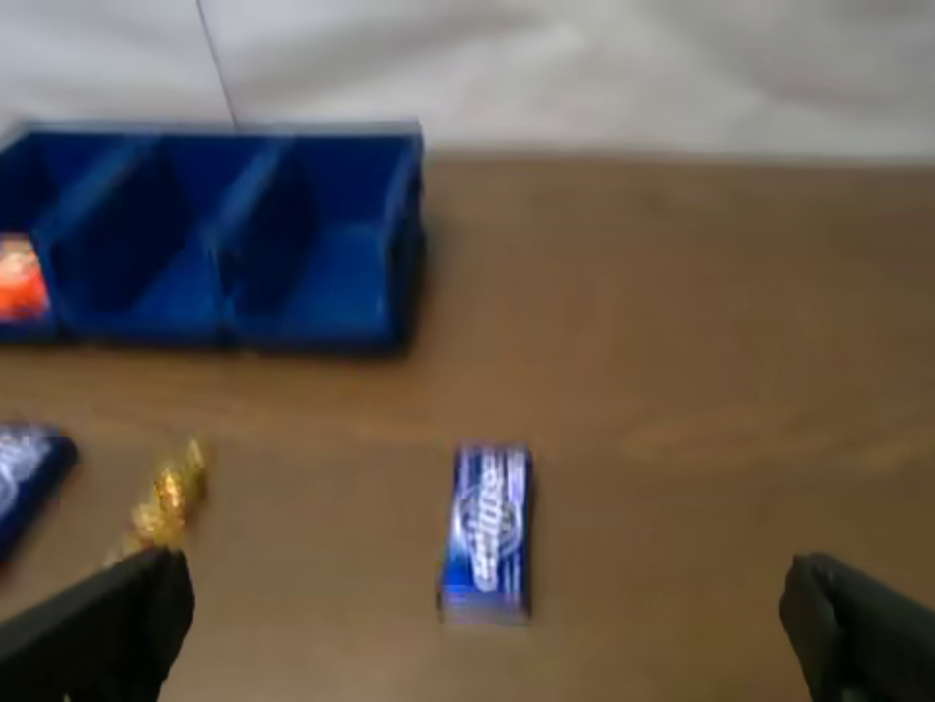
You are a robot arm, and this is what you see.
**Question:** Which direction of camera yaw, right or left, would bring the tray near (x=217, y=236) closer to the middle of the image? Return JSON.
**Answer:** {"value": "left"}

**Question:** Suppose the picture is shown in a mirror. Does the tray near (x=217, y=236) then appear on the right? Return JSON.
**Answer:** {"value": "yes"}

